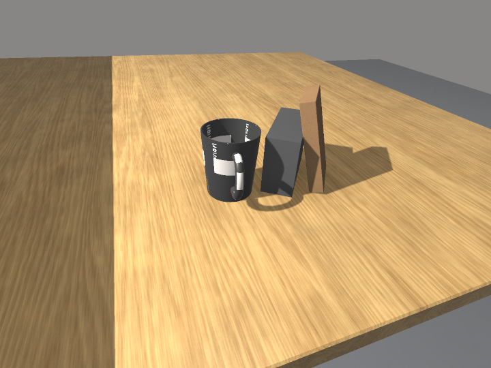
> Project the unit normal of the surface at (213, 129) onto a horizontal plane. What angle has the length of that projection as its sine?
Roughly 86 deg
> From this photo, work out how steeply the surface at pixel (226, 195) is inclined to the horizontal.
Roughly 86 deg
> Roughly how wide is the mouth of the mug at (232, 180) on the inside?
Roughly 6.8 centimeters
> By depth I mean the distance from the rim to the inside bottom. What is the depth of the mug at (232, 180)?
Roughly 8.0 centimeters
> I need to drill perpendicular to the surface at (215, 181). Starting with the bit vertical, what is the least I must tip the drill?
Roughly 86 deg
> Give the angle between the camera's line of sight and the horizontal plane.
Roughly 34 deg
